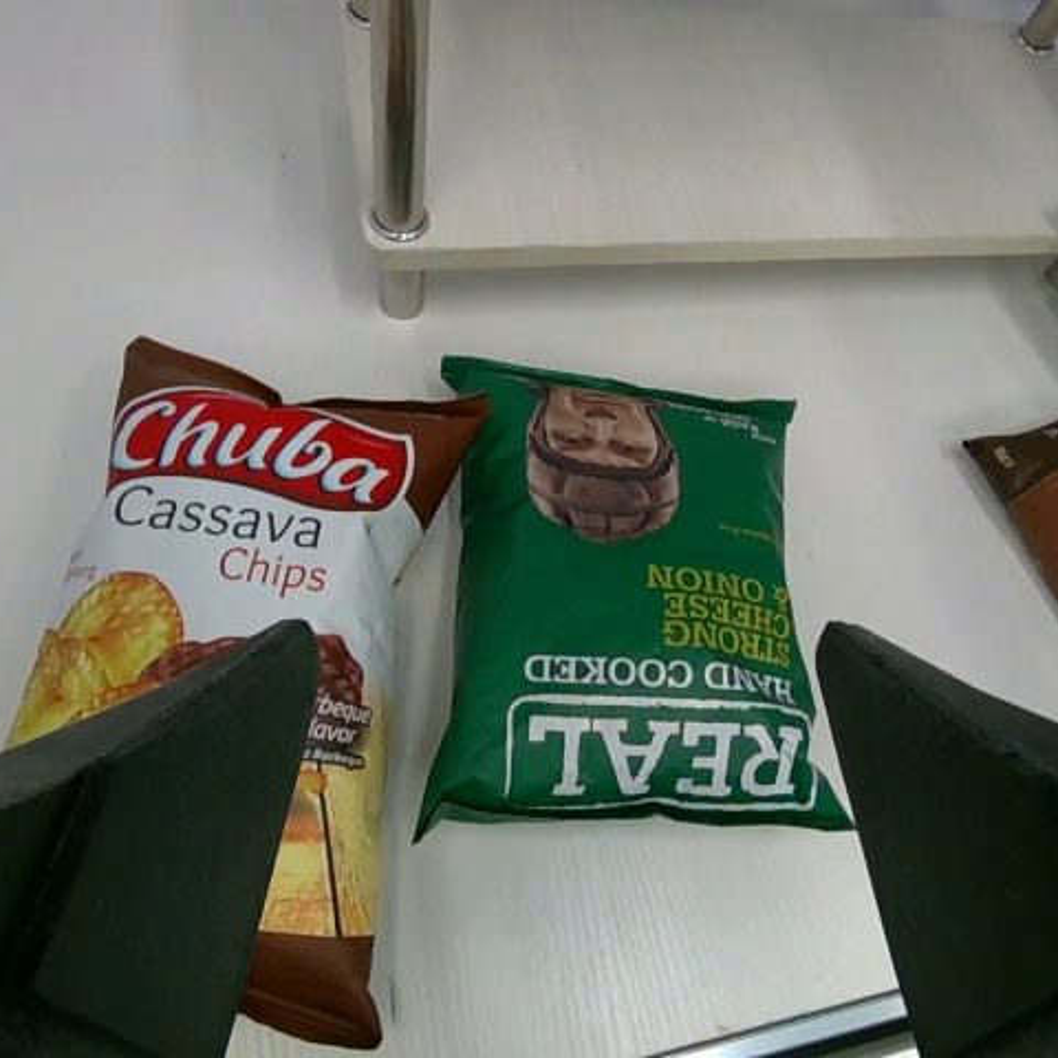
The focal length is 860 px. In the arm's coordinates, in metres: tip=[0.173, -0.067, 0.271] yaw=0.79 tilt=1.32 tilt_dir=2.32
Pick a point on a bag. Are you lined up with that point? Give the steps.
Bag: pixel (633, 677)
Where the gripper would land, going straight down: (485, 817)
Offset right in the picture ≈ 0.056 m
Offset up in the picture ≈ 0.056 m
Picture right, in the arm's axes = (cos(yaw), sin(yaw)) = (cos(0.79), sin(0.79)) = (0.704, 0.710)
Picture up, in the arm's axes = (-sin(yaw), cos(yaw)) = (-0.710, 0.704)
Move = offset right × picture right + offset up × picture up = 0.056 × (0.704, 0.710) + 0.056 × (-0.710, 0.704) = (0.000, 0.079) m
Target = tip + move = (0.173, -0.067) + (0.000, 0.079) = (0.173, 0.012) m
Distance to move = √(0.000² + 0.079²) = 0.079 m
Lined up (within 0.02 m)? 0.079 ≥ 0.02, so no
